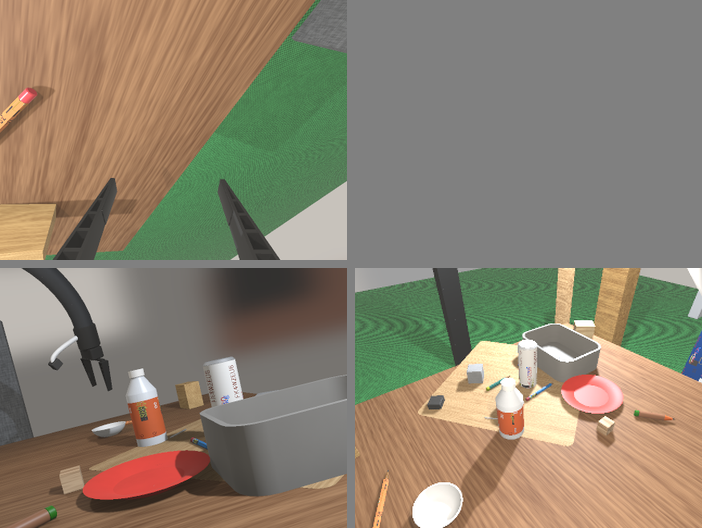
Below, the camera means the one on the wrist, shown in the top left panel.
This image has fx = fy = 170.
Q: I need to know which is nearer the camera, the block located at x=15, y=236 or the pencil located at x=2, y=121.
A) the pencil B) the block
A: A
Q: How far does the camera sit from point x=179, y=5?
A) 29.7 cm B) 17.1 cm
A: B
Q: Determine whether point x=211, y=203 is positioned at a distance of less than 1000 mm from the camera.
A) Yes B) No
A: B
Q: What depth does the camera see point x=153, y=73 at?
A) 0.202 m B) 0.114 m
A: A
